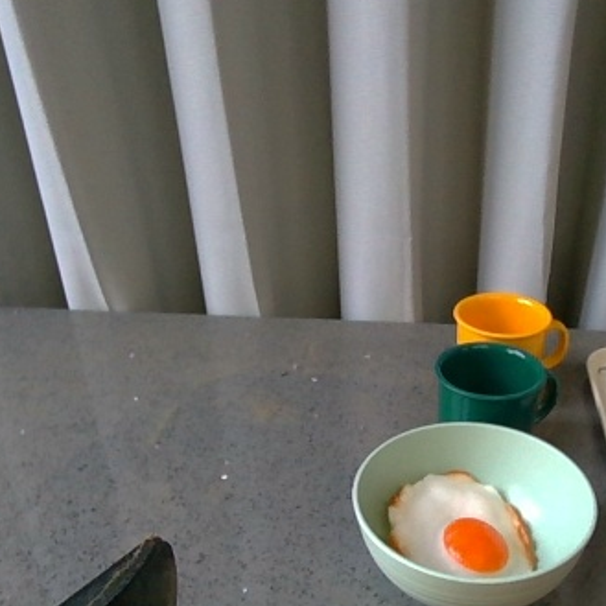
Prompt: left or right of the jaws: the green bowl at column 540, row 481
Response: I'd say right.

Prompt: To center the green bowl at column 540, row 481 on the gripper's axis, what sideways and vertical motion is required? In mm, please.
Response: The gripper should go 77 mm right and 187 mm down.

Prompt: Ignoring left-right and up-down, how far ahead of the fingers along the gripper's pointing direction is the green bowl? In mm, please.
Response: The green bowl: 282 mm.

